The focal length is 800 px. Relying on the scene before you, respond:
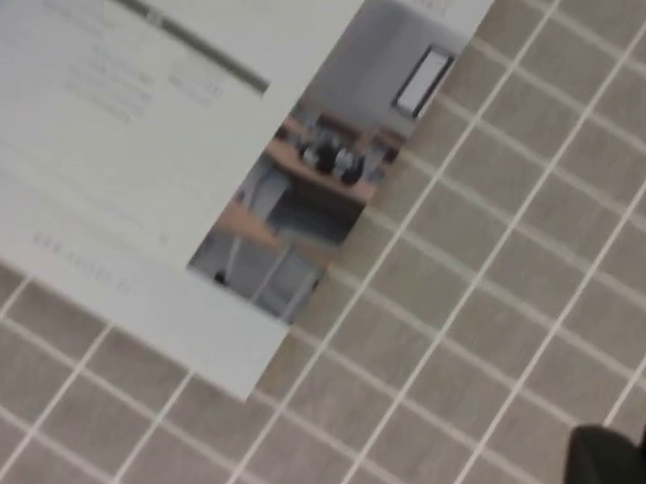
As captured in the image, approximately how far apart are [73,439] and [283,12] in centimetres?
24.6

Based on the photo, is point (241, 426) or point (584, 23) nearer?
point (241, 426)

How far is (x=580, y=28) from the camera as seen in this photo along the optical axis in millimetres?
459

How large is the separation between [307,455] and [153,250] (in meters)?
0.130

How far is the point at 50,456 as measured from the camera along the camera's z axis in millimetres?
396

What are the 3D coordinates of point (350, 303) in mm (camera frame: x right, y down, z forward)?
(15, 32, 420)

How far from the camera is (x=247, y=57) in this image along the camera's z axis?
16.78 inches

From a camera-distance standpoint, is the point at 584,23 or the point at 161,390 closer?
the point at 161,390

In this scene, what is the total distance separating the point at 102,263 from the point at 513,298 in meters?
0.215

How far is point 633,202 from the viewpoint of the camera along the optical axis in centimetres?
44.1

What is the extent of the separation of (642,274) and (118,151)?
284 mm

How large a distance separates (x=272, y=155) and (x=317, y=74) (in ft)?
0.166

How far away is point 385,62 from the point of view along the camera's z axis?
436mm

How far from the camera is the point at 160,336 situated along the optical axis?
0.404 meters

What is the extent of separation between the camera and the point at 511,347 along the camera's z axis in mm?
422

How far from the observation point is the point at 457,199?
0.435 metres

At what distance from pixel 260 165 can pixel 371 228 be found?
0.222 ft

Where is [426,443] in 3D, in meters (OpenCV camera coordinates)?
(0.053, 0.104, 0.409)

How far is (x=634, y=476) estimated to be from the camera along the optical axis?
0.318 feet

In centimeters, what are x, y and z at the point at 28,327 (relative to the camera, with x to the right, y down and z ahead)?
(-15.0, 4.3, 40.7)
